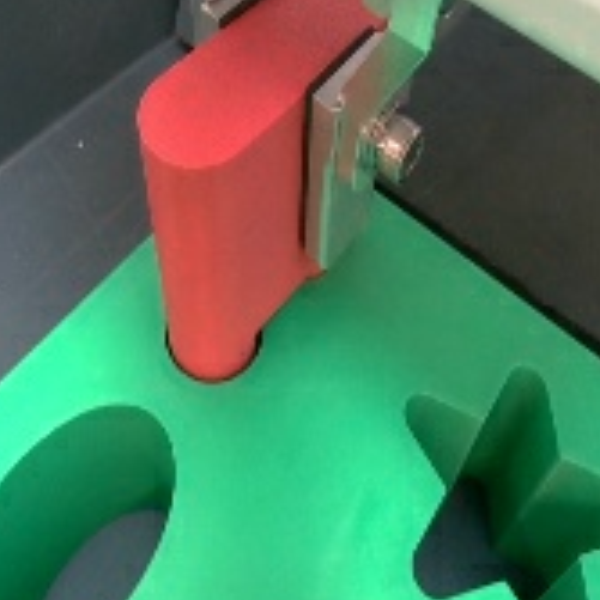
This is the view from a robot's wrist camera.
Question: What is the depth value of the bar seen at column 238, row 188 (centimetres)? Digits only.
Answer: 10.5

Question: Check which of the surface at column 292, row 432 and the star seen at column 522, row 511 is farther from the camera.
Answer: star seen at column 522, row 511

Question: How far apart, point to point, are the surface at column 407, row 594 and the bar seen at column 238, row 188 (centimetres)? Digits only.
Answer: 7.1

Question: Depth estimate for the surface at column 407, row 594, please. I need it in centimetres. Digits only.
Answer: 11.6

